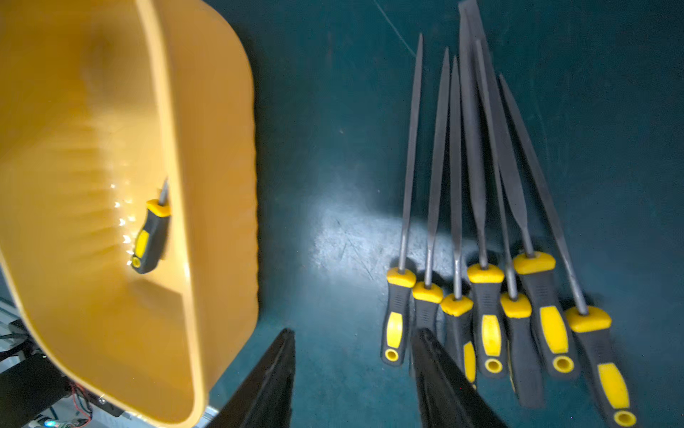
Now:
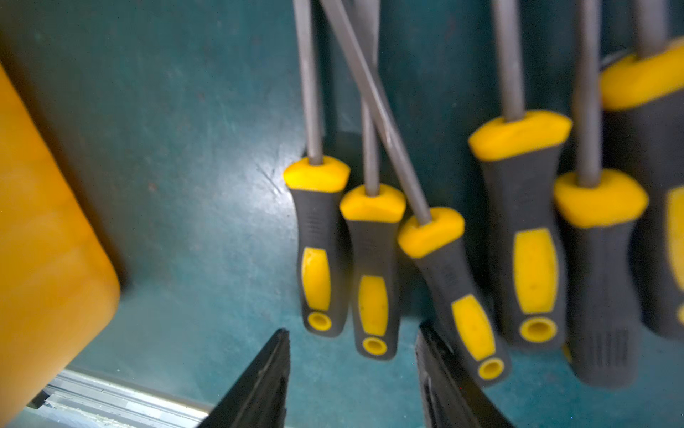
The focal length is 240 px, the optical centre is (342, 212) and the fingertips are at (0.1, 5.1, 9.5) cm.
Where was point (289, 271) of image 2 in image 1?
[367, 322]
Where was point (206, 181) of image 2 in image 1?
[332, 268]
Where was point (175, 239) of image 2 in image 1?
[302, 295]
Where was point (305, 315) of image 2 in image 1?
[383, 351]
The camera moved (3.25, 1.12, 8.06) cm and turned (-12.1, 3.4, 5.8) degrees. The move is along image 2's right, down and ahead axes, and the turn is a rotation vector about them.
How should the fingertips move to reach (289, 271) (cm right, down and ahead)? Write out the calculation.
Same point in image 1: (367, 322)
Lens distortion: small
Without the rotation = (367, 322) rotated by (12.1, -3.4, -5.8) degrees = (359, 263)
Shift in x = 359 - 289 = 70 px
Pixels from centre = 359 - 342 = 17 px
Depth = (focal length * move right - pixels from centre * move ahead) / shift = (240 * 3.25 - 17 * 8.06) / 70 = (780 - 137.02) / 70 = 642.98 / 70 = 9.2 cm
Right of the camera: about -2.0 cm
Down from the camera: about 2.1 cm
From the fingertips = (right, down, depth) - fingertips = (-2.0, 2.1, 9.2) - (0.1, 5.1, 9.5) = (-2.1, -3.0, -0.3) cm
Between the fingers? no
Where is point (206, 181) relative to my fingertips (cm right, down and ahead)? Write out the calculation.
Same point in image 1: (332, 268)
Lens distortion: small
Without the rotation = (332, 268) rotated by (12.1, -3.4, -5.8) degrees = (321, 218)
Shift in x = 321 - 206 = 115 px
Pixels from centre = 321 - 342 = -21 px
Depth = (focal length * move right - pixels from centre * move ahead) / shift = (240 * 3.25 - (-21) * 8.06) / 115 = (780 - (-169.26)) / 115 = 949.26 / 115 = 8.3 cm
Right of the camera = (x - centre x) * depth / focal length = (206 - 342) * 8.3 / 240 = -4.7 cm
Down from the camera = (y - centre y) * depth / focal length = (181 - 212) * 8.3 / 240 = -1.1 cm
From the fingertips = (right, down, depth) - fingertips = (-4.7, -1.1, 8.3) - (0.1, 5.1, 9.5) = (-4.8, -6.2, -1.2) cm
Between the fingers? no
